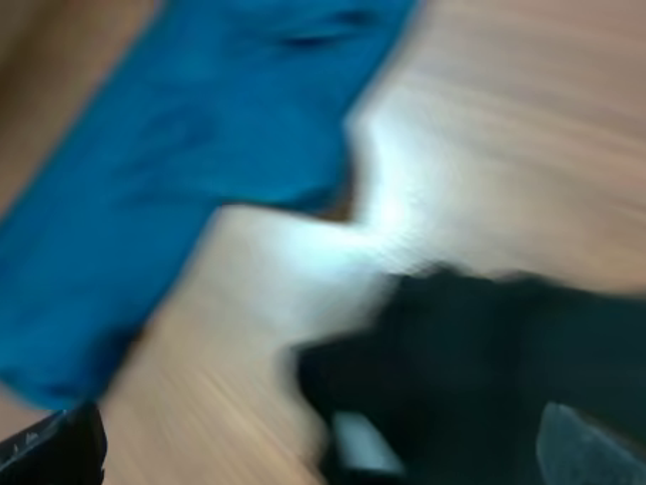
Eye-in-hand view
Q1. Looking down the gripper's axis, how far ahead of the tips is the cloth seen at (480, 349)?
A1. 14.9 cm forward.

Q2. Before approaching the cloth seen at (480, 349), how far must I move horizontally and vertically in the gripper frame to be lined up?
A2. You'd move 8.5 cm right and 8.9 cm down.

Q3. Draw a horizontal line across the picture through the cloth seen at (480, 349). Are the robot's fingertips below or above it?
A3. In the picture, the robot's fingertips are below the cloth seen at (480, 349).

